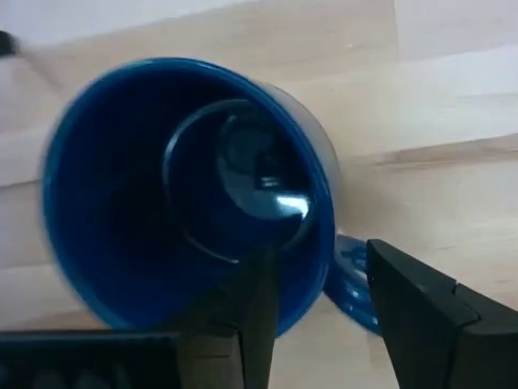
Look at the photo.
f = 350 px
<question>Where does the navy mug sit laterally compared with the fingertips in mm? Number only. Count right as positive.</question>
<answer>-87</answer>
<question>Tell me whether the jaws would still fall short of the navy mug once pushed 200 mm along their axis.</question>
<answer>No</answer>
